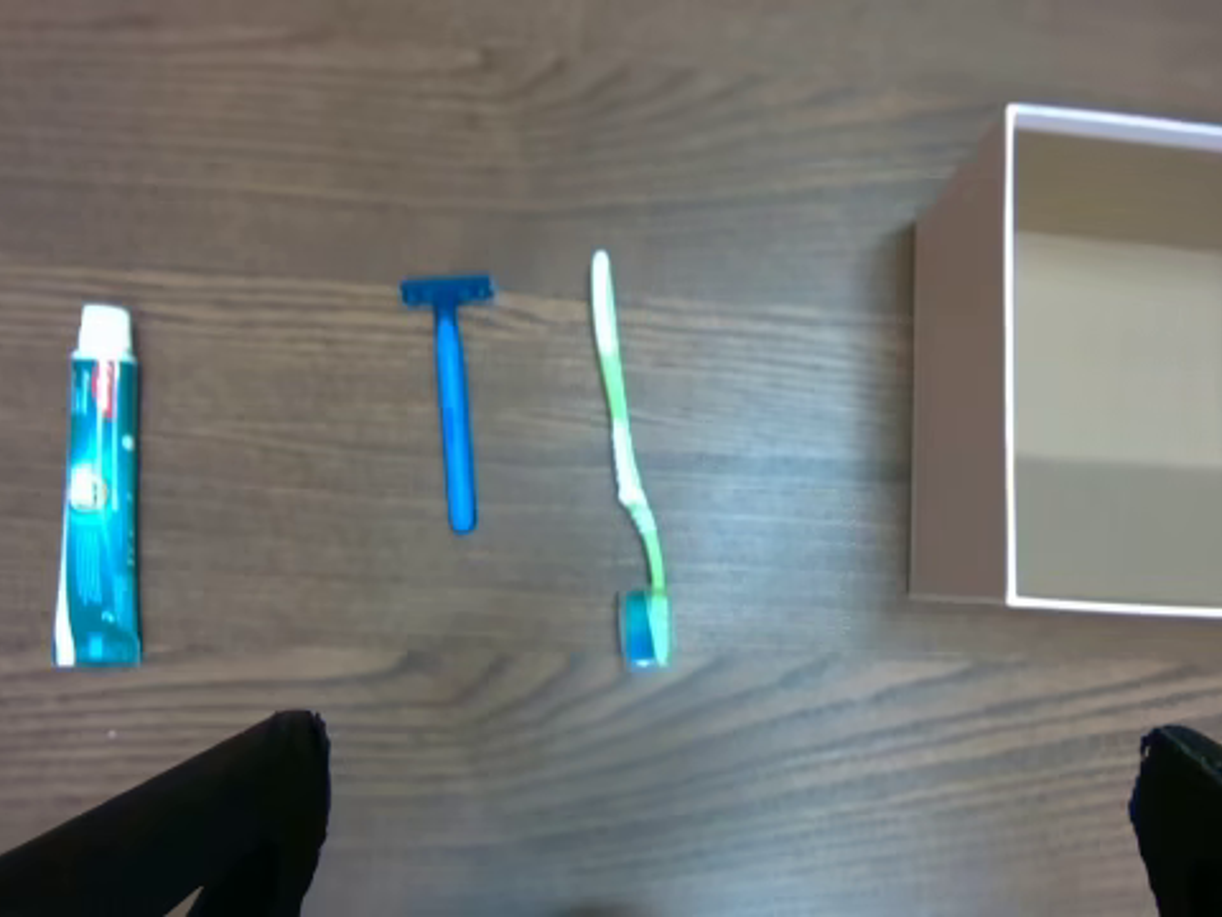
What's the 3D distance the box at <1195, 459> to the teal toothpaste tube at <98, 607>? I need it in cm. 49.7 cm
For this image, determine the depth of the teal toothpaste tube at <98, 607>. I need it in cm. 33.1 cm
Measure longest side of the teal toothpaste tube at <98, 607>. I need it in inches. 5.8 in
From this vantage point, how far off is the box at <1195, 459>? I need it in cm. 41.0 cm
